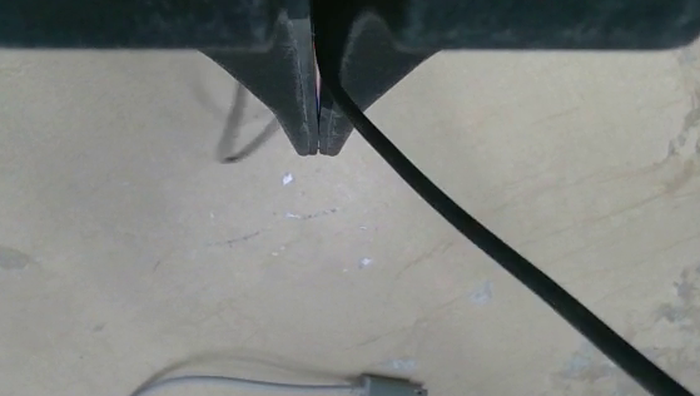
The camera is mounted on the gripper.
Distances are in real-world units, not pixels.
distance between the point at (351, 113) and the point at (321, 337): 250mm.
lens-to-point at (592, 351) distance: 397mm.
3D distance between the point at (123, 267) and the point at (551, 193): 249mm.
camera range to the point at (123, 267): 285mm.
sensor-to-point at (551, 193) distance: 331mm.
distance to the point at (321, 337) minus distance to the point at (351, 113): 227mm.
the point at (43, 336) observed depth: 290mm.
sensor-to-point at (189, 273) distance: 296mm.
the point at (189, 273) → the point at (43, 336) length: 90mm.
